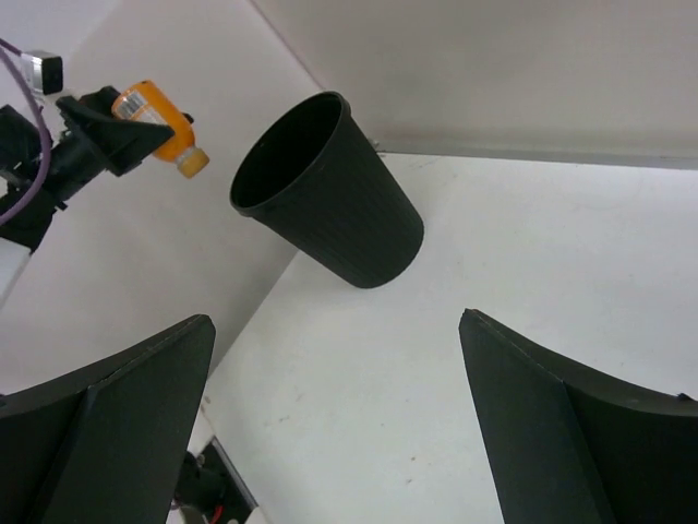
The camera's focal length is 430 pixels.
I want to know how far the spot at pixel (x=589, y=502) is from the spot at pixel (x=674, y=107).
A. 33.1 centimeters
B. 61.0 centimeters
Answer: B
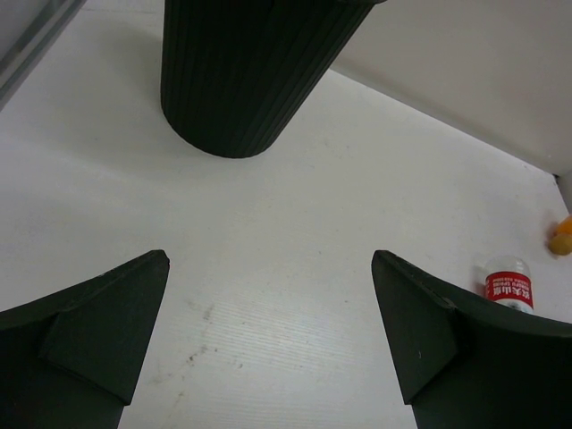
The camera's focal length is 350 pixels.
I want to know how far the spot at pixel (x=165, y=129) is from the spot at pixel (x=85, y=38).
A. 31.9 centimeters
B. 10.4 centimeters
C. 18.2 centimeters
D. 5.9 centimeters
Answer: C
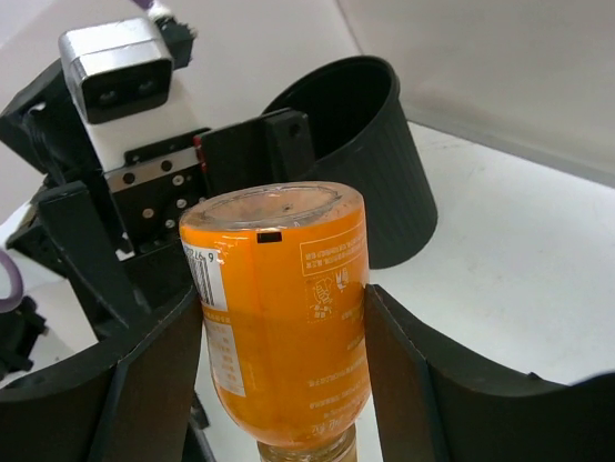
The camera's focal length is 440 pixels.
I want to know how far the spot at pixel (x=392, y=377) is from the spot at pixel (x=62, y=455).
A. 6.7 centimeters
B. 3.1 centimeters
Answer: A
